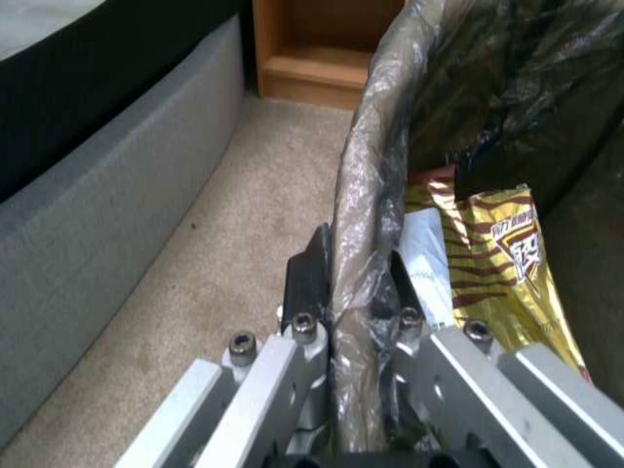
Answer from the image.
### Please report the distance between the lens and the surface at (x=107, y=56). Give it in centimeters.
40.8

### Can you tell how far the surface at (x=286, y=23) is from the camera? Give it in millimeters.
1029

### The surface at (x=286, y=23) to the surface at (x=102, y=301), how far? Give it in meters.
0.846

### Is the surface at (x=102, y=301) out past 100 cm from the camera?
No.

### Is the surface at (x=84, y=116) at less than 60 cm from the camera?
Yes.

